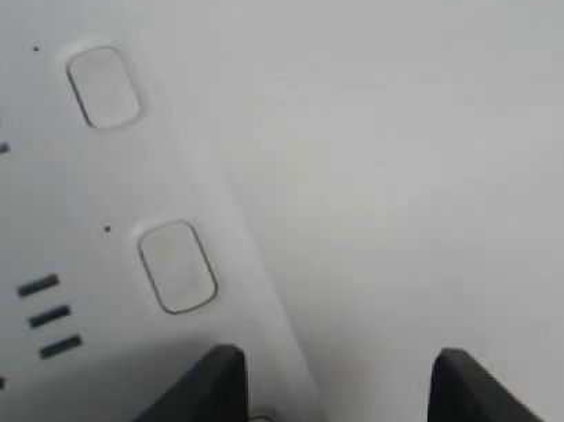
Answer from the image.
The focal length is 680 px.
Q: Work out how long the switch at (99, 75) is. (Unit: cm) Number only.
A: 1.8
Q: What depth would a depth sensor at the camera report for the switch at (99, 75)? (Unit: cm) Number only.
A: 14.4
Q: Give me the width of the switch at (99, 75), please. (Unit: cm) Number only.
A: 1.2
